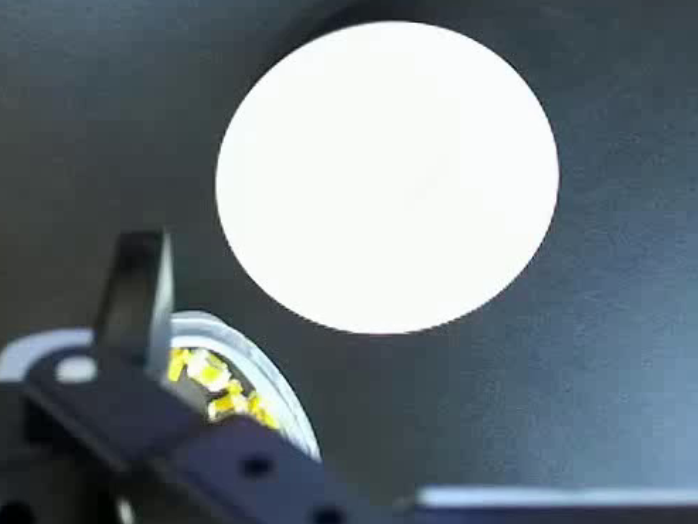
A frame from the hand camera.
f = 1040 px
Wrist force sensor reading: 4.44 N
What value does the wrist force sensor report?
The wrist force sensor reports 4.44 N.
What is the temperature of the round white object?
The temperature of the round white object cannot be determined from the photo.
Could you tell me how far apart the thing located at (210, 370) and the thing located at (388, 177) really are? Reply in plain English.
Around 0.161 meters, point to point.
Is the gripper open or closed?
The gripper appears to be open, although it is only partly in view.
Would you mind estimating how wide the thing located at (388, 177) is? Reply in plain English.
0.177 meters
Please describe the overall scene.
A plain, bright white round object rests on a dark surface. Towards the lower left, a round container with a pale rim holds small yellow and white pieces, and it is partly hidden by dark parts of the gripper.
